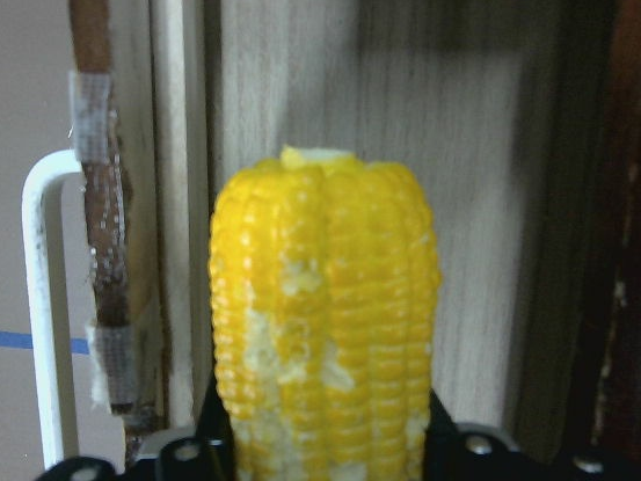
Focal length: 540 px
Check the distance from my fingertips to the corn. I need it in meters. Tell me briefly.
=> 0.067 meters from the fingertips.
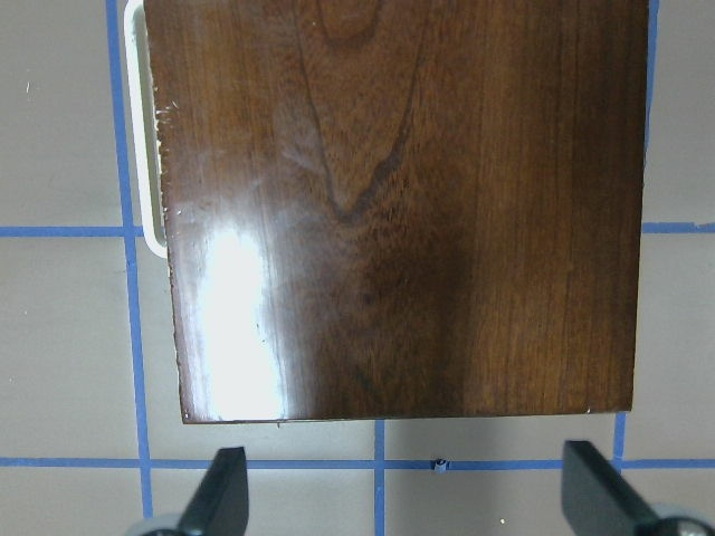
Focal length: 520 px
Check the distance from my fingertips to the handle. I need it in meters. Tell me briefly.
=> 0.299 meters from the fingertips.
